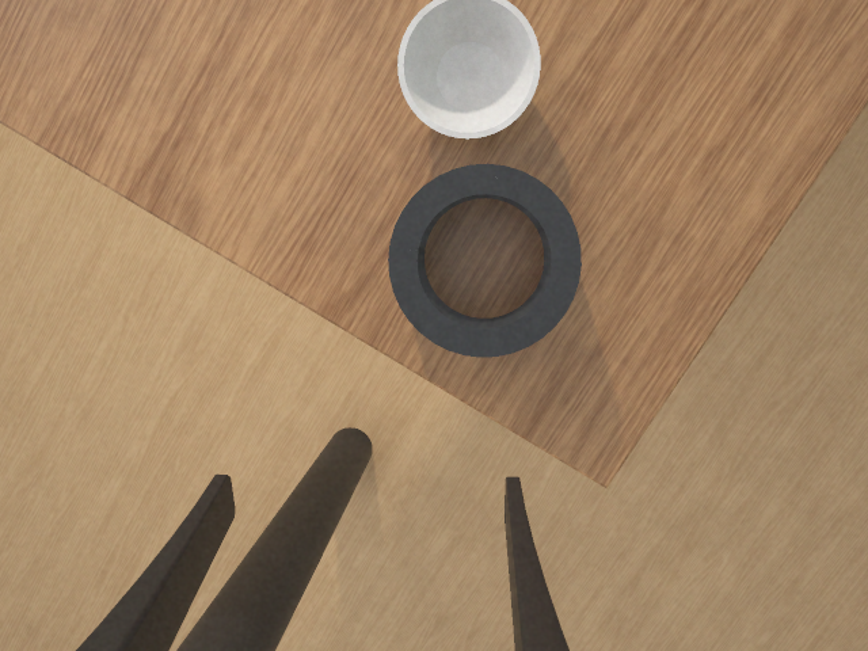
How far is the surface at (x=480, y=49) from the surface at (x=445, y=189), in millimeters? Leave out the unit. 98
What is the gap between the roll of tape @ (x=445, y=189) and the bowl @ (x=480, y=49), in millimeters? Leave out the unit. 16
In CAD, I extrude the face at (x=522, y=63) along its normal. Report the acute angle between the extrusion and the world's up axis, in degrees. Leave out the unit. 59
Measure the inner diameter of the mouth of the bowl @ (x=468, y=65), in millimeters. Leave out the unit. 74
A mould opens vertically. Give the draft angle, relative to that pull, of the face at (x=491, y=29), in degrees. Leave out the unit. 37
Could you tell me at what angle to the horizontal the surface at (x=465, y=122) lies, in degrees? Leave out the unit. 56
